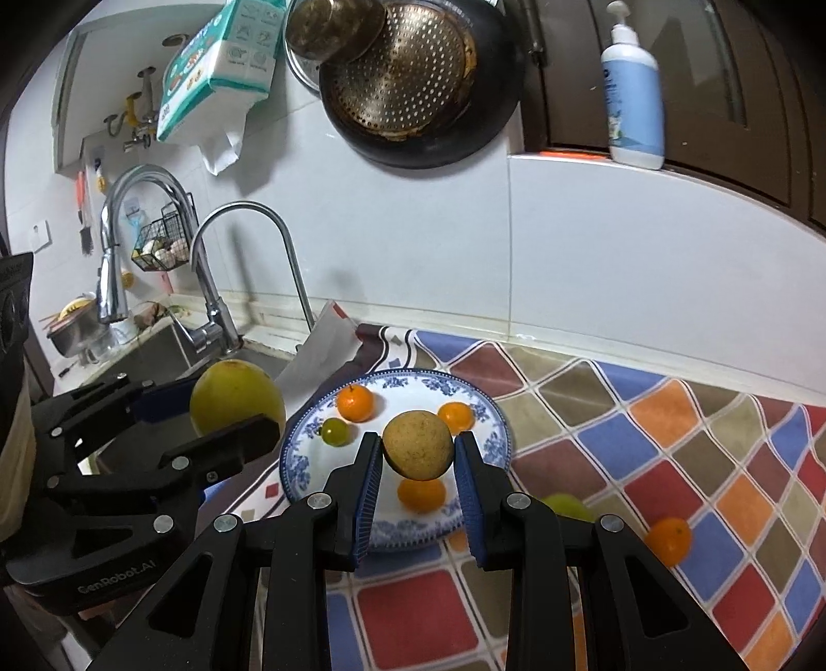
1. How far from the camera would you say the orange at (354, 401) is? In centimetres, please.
About 31.7 centimetres.
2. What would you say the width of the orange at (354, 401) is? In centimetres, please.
About 3.9 centimetres.
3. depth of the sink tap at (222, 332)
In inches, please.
About 20.1 inches.
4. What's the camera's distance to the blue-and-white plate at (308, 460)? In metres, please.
About 0.284 metres.
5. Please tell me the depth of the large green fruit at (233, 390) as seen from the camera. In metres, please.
About 0.125 metres.
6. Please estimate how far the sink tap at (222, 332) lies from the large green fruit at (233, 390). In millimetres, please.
About 481 millimetres.
